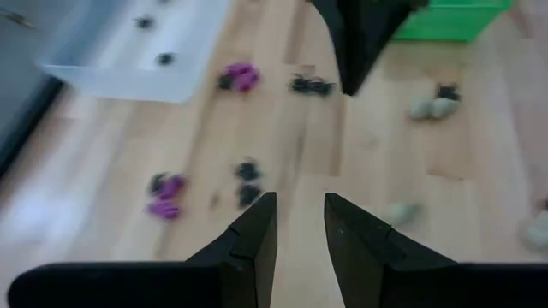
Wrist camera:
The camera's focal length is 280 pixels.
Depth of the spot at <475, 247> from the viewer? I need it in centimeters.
24.4
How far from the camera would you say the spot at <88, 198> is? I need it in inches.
12.4
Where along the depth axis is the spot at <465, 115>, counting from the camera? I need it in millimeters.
305
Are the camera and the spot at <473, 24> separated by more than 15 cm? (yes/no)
yes
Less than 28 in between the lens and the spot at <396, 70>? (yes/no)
yes
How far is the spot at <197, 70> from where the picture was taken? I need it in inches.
14.5
